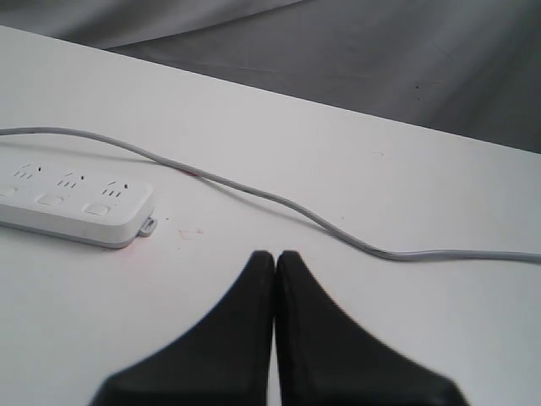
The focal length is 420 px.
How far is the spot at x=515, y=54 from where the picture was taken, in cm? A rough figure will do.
The spot at x=515, y=54 sits about 106 cm away.

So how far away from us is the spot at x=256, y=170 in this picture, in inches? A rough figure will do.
About 20 in from the camera.

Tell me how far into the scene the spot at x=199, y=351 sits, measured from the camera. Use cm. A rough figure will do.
That's 7 cm.

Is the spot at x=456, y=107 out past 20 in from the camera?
Yes

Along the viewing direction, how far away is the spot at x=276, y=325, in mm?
Maybe 107 mm.

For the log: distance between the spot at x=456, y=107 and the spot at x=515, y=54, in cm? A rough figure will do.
approx 19 cm

